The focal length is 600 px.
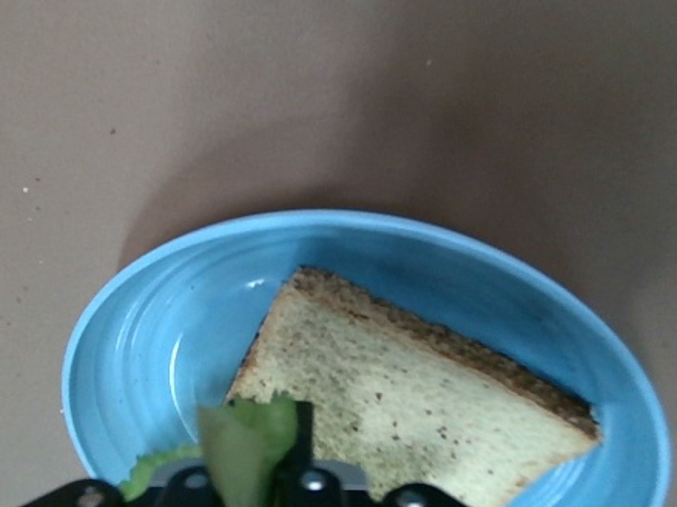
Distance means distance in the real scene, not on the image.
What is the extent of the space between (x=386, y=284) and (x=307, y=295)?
0.024 metres

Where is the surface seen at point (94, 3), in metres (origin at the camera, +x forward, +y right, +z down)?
(0.155, -0.066, -0.068)

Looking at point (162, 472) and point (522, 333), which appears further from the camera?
point (522, 333)

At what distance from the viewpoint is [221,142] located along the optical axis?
17.3 centimetres

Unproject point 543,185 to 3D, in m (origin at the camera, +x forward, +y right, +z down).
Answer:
(0.166, 0.056, -0.019)

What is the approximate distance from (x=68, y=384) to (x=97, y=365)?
0.048 ft

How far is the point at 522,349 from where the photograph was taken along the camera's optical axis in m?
0.179

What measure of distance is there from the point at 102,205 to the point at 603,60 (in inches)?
6.00

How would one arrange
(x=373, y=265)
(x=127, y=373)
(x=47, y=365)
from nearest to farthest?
(x=373, y=265) < (x=127, y=373) < (x=47, y=365)

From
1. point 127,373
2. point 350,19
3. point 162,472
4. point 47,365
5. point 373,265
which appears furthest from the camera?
point 47,365

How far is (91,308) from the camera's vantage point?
186 millimetres

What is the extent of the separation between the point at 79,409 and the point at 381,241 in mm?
131

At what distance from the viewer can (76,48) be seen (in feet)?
0.533

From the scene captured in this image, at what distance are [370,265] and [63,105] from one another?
0.103m

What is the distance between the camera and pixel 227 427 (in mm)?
144

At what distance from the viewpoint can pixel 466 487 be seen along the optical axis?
19.7 cm

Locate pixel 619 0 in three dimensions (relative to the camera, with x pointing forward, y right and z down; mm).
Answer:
(138, 65, -59)

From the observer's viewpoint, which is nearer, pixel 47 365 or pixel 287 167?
pixel 287 167

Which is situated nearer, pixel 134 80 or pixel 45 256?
pixel 134 80

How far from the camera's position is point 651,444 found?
180 millimetres

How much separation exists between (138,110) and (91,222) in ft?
0.154

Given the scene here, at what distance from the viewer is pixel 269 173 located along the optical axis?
0.176 metres

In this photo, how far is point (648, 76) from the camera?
5.77 inches
